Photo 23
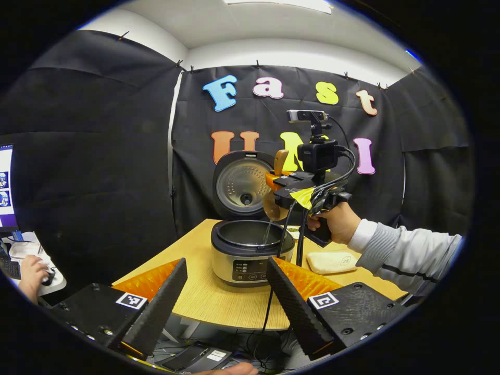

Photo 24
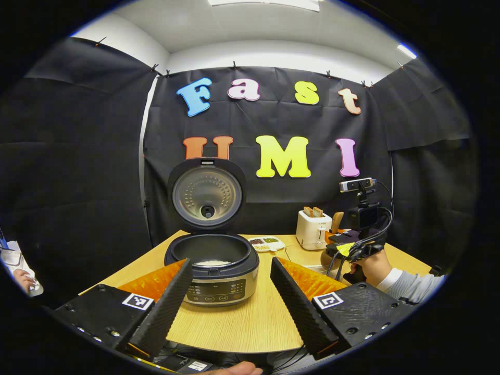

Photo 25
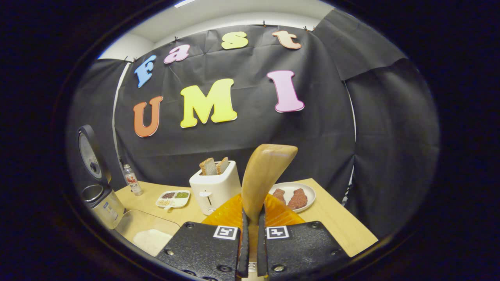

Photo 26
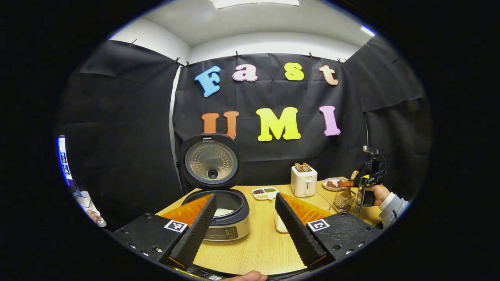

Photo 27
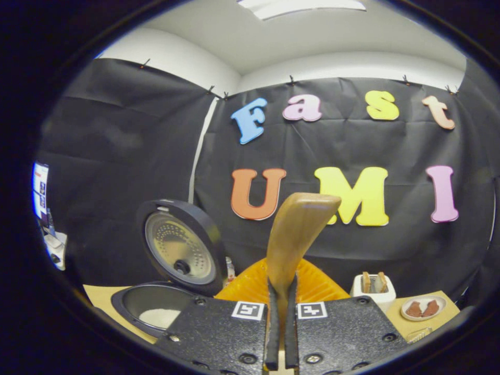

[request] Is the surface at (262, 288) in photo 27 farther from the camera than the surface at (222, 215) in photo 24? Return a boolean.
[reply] false
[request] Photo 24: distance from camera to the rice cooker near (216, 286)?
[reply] 26.7 cm
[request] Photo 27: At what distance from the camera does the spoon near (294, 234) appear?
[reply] 8.3 cm
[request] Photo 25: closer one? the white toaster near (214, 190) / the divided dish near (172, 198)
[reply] the white toaster
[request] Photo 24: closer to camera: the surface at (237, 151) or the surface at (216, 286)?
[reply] the surface at (216, 286)
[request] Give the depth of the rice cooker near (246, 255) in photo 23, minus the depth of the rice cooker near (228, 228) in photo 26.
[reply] 8.4 cm
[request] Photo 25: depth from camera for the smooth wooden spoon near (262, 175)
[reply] 8.6 cm
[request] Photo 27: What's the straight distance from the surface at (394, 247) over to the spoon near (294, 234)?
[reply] 75.4 cm
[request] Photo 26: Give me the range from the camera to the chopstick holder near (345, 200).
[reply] 32.0 cm
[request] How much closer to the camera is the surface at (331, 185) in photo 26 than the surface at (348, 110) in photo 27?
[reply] 15.3 cm
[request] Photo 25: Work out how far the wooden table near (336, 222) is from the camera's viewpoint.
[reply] 22.6 cm
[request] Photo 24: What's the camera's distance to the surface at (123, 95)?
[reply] 62.7 cm
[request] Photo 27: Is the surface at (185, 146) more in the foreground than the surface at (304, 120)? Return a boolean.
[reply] false
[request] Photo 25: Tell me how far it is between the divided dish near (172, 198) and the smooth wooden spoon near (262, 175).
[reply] 56.3 cm
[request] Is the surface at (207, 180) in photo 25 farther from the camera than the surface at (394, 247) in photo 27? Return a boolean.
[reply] false
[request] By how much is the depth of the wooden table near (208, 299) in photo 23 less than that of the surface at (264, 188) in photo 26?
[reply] 44.8 cm
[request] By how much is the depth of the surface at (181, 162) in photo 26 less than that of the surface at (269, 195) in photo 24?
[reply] 54.3 cm
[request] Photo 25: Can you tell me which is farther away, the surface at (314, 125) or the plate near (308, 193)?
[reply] the surface at (314, 125)
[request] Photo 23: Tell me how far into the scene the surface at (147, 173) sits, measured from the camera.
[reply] 83.6 cm
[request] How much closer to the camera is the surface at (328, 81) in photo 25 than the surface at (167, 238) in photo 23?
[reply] 35.2 cm
